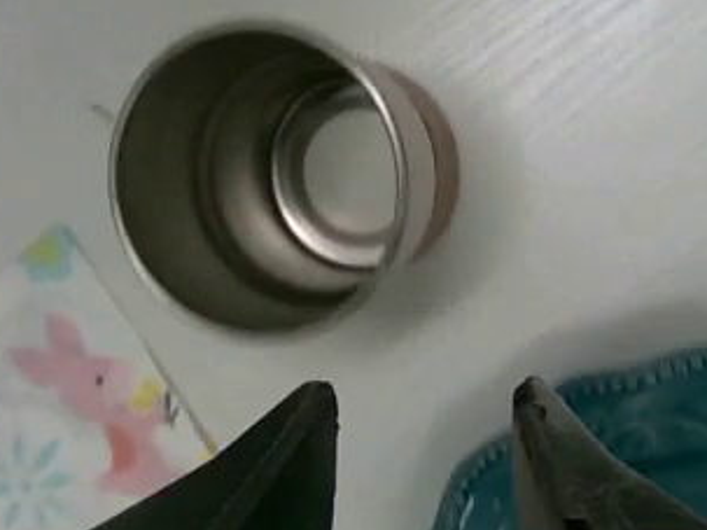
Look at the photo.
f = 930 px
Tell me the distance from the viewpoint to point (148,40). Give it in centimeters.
32.0 centimeters.

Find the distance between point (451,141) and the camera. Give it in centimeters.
Approximately 28.9 centimeters.

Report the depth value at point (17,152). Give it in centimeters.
34.1 centimeters or so.

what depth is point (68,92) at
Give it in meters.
0.332 meters.

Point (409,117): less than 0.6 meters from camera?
yes

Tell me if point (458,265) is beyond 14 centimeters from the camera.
yes

